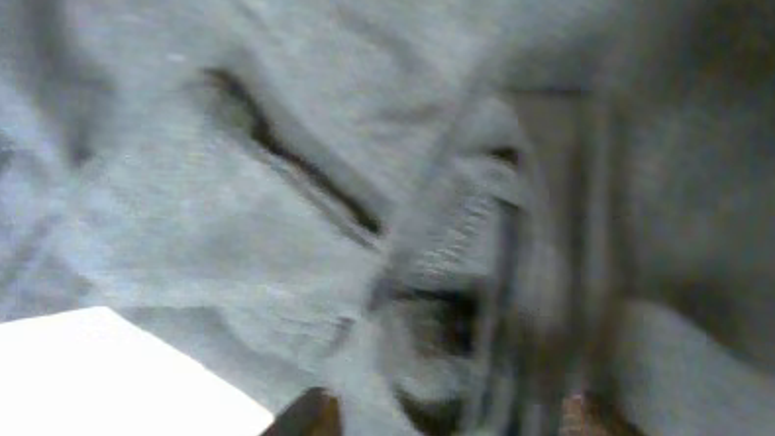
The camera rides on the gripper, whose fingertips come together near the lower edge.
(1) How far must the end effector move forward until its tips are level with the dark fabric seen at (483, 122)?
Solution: 7.2 cm.
